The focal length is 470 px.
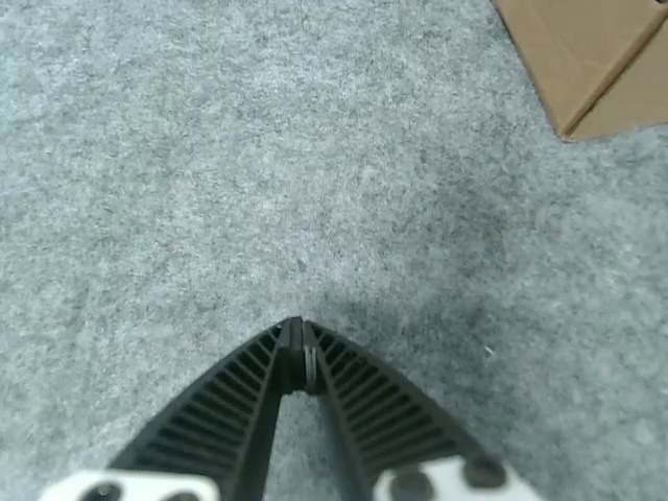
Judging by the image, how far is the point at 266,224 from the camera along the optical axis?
0.17 meters

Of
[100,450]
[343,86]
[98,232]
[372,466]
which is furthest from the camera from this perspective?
[343,86]

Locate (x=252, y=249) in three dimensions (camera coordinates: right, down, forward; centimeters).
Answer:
(-2.9, 0.0, 16.8)

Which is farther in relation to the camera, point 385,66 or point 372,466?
point 385,66

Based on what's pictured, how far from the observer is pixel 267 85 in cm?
19.1

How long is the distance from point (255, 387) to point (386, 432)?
0.106 feet

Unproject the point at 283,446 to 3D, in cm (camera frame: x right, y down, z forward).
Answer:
(-1.5, 6.1, 14.7)

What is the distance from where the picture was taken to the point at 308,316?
161 millimetres

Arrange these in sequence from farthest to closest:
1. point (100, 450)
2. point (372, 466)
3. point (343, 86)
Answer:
point (343, 86) → point (100, 450) → point (372, 466)

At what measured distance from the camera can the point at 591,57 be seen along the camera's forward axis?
15.9 centimetres

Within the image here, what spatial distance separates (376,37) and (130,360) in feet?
0.53

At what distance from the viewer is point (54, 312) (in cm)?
15.8

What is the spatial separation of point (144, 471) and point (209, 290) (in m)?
0.09

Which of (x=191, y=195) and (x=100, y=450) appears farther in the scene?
(x=191, y=195)

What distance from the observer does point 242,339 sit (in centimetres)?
15.8

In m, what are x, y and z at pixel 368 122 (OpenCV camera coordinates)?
(0.015, -0.051, 0.187)

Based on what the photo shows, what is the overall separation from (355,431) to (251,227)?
0.323 ft

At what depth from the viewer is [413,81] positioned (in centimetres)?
19.5

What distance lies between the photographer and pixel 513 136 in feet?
0.61

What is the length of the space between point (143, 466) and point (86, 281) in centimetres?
10.2

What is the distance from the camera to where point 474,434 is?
150mm

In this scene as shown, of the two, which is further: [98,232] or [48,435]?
[98,232]

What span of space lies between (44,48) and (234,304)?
136mm
